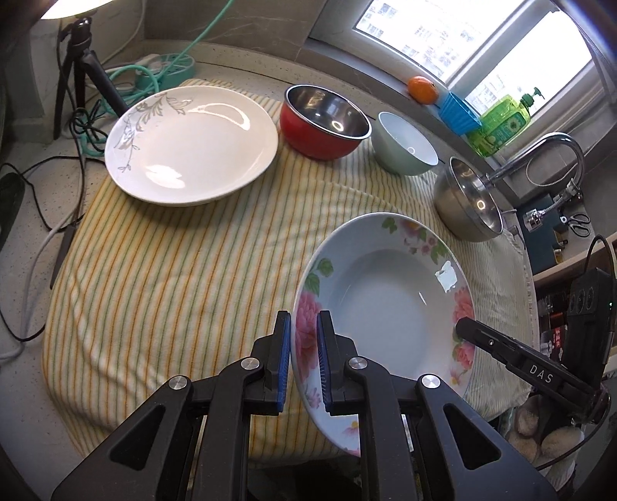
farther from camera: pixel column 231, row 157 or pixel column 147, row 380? pixel column 231, row 157
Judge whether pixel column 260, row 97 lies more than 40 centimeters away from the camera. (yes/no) no
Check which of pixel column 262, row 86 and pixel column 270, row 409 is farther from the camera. pixel column 262, row 86
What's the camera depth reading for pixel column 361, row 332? roughly 15.8 centimeters
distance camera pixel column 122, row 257 roughly 15.7 centimeters
